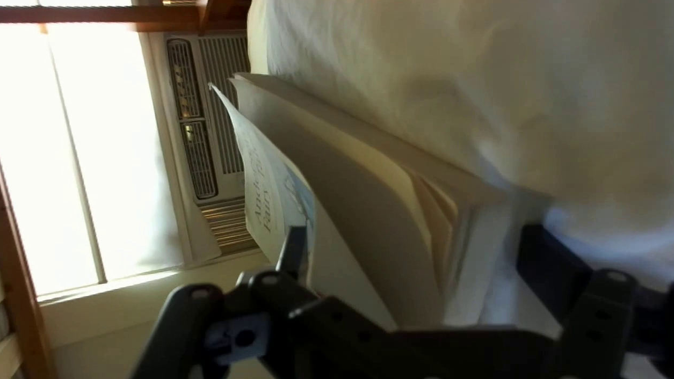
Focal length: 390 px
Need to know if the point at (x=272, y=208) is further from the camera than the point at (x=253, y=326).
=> yes
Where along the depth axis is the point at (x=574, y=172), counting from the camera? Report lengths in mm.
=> 124 mm
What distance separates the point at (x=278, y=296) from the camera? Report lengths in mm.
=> 109 mm
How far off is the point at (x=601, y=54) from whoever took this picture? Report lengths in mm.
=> 105 mm
